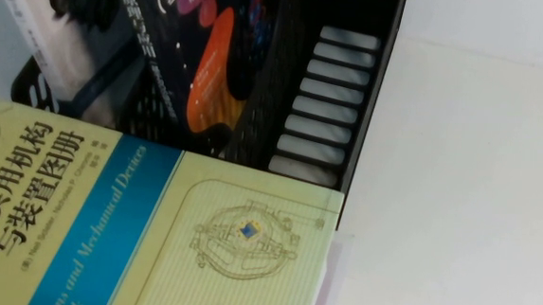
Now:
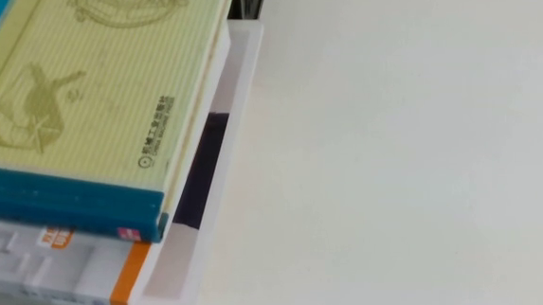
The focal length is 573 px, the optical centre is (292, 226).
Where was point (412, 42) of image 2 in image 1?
[492, 241]
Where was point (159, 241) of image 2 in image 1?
out of view
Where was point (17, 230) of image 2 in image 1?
out of view
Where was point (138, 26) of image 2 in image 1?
[251, 278]
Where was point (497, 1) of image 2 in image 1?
out of view
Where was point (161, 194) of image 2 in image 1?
out of view
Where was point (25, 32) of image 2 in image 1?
[152, 275]
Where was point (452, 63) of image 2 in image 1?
[529, 271]
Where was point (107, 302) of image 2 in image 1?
out of view
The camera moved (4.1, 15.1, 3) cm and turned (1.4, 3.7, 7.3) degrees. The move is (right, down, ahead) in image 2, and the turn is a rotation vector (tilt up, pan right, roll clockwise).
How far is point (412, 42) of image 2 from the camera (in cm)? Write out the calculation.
Match in image 1: (492, 241)
Lens distortion: small
Corrected for the turn = (492, 241) rotated by (-1.4, -3.7, -7.3) degrees = (453, 232)
Disparity in y = 232 - 42 = 190 px
Pixels from centre = 232 - 226 = 6 px
Depth = (focal length × move down - pixels from centre × move ahead) / disparity = (573 × 15.1 - 6 × 3) / 190 = (8652.3 - 18) / 190 = 8634.3 / 190 = 45.4 cm
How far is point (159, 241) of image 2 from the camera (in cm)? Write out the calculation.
Match in image 1: out of view, so can't triangulate
Depth by eye ≈ 27.0 cm
